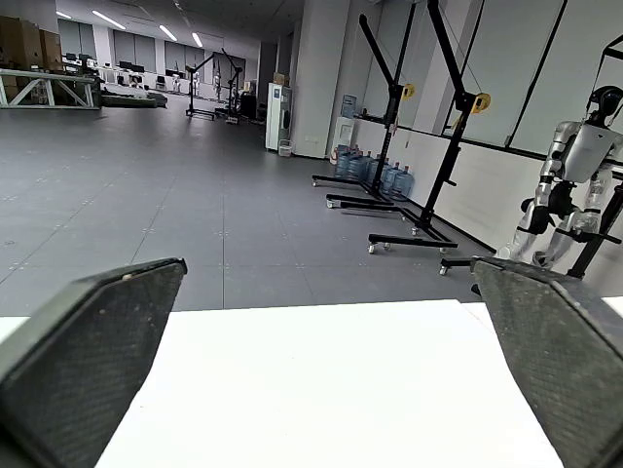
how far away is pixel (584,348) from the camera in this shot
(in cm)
Approx. 5.7 cm
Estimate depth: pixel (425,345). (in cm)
Approx. 40.7 cm
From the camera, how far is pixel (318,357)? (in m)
Approx. 0.358 m
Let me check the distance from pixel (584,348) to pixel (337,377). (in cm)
Approx. 30.8 cm
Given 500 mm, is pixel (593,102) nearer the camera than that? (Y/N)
N
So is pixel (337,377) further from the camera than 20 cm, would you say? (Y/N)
Y
